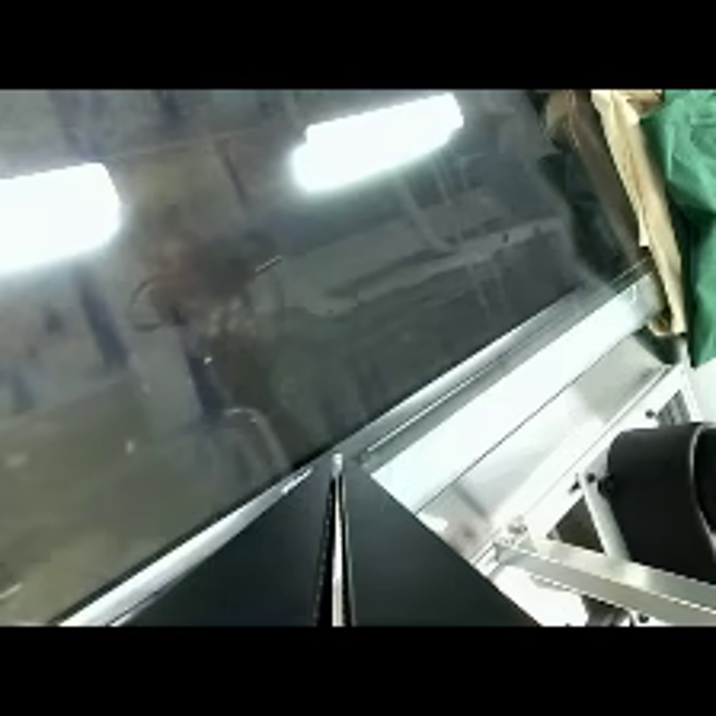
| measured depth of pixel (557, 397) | 65 centimeters |
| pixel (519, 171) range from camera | 67 centimeters |
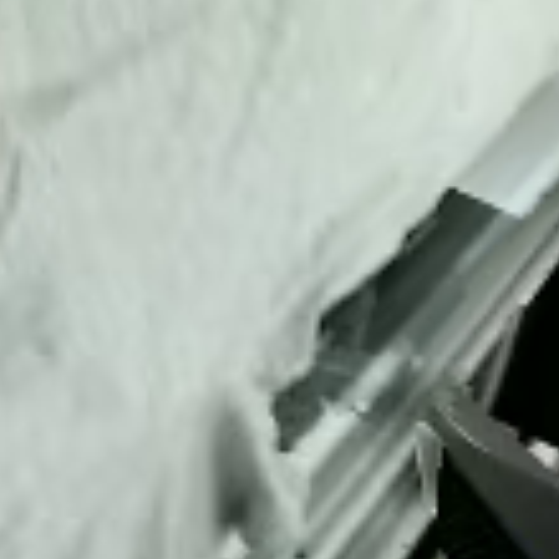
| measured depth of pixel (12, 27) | 23 centimeters |
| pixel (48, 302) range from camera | 28 centimeters |
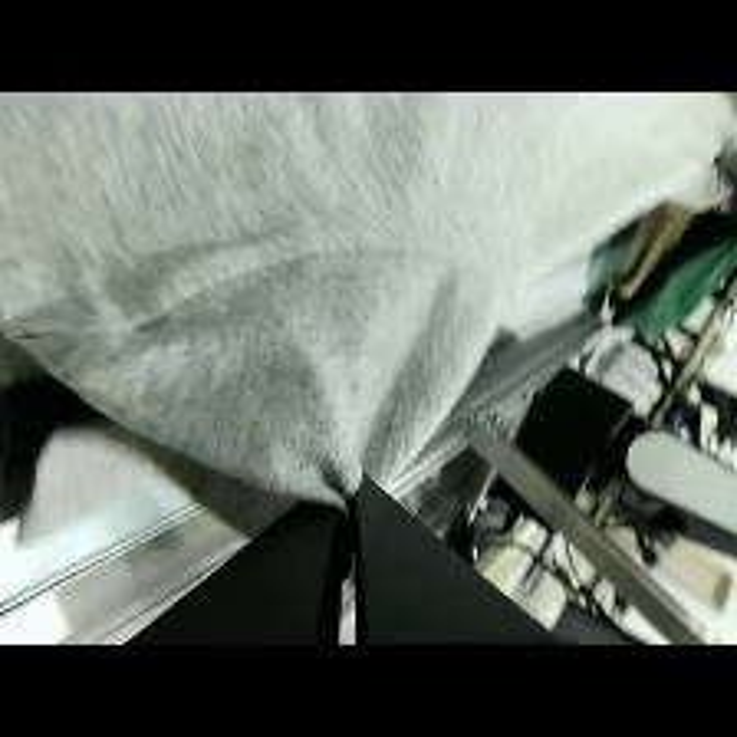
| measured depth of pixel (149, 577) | 32 centimeters |
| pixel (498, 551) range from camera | 91 centimeters |
